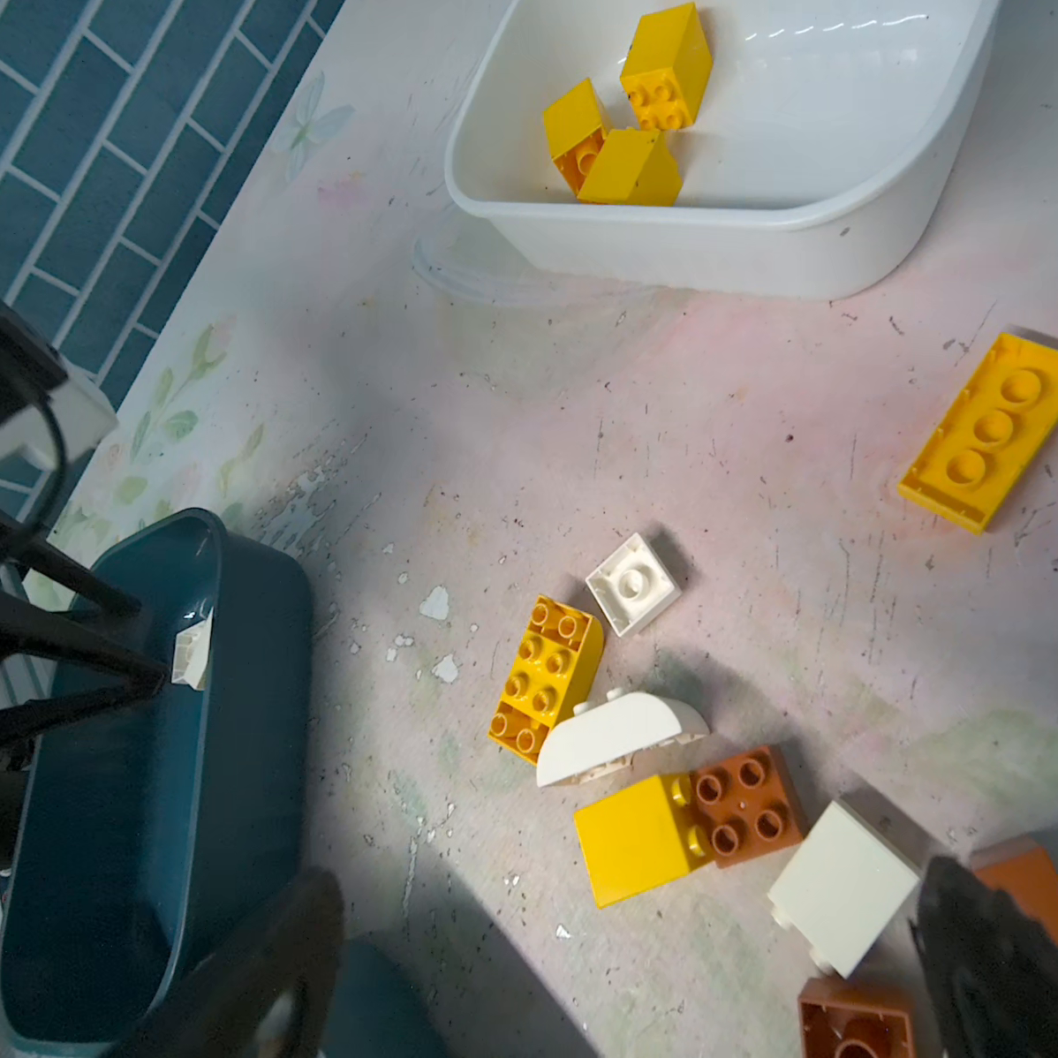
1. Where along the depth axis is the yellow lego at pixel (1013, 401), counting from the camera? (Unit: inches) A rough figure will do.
Close to 8 in.
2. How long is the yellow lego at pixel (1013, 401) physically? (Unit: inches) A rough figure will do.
Probably 3 in.
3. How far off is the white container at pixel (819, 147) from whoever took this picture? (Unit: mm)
Close to 285 mm.
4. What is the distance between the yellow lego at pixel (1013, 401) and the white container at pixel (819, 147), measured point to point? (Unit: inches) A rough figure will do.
About 6 in apart.
